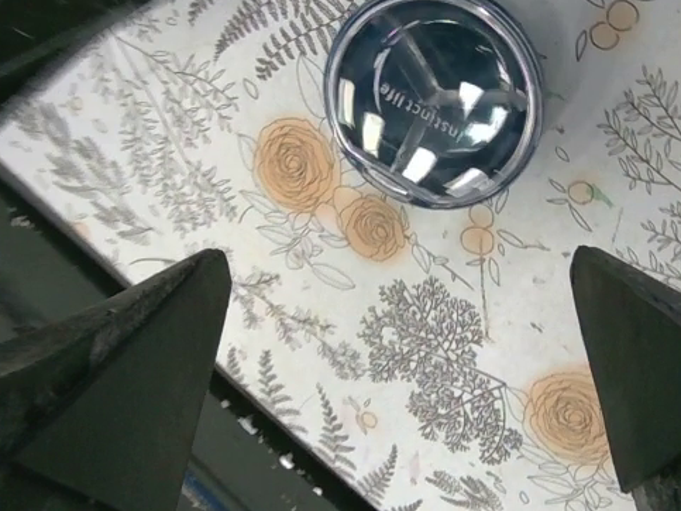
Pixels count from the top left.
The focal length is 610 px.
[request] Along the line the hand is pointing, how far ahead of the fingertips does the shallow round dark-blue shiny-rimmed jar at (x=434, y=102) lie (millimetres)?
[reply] 51
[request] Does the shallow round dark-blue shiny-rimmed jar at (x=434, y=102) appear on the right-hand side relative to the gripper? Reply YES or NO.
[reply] YES
